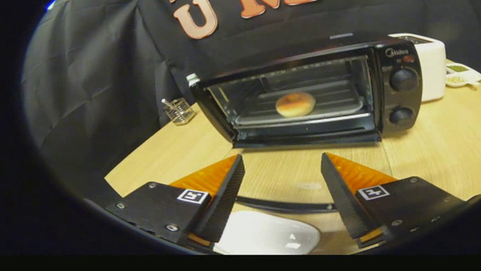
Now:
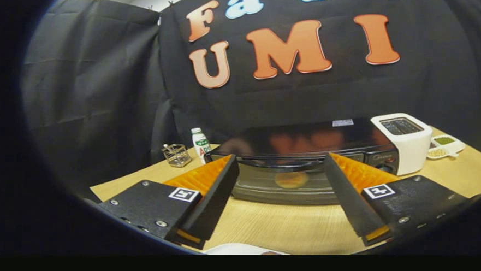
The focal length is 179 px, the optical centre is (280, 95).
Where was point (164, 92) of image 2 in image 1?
[158, 55]
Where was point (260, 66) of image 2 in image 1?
[246, 6]
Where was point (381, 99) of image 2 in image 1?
[381, 25]
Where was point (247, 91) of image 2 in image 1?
[237, 32]
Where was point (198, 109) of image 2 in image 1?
[195, 62]
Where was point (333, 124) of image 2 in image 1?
[331, 37]
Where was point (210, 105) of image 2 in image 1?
[205, 55]
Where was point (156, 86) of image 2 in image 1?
[148, 51]
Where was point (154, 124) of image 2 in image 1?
[155, 89]
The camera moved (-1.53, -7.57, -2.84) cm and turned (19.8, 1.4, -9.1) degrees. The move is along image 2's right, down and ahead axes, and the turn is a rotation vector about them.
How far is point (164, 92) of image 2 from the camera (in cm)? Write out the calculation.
Match in image 1: (158, 55)
Lens distortion: too large to triangulate
Estimated depth ≈ 104.8 cm
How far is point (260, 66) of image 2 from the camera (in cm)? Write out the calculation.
Match in image 1: (246, 6)
Lens distortion: too large to triangulate
Estimated depth ≈ 80.9 cm
